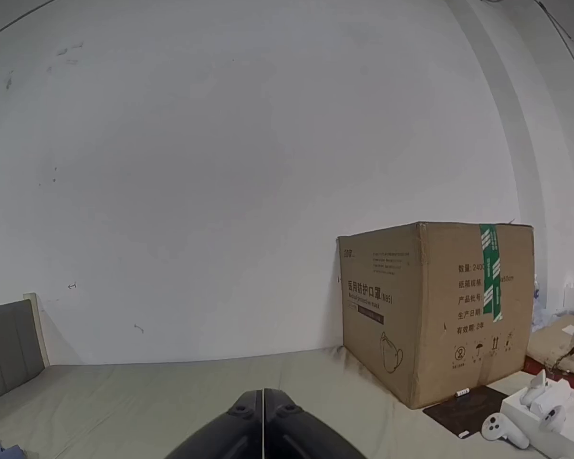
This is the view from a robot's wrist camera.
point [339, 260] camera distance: 1.214 m
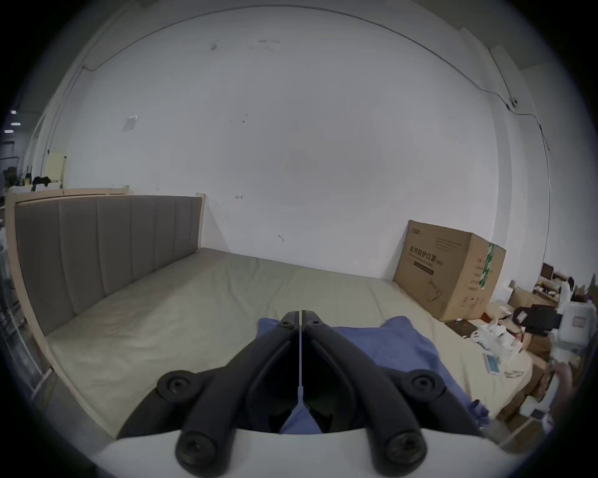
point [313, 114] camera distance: 1.033 m
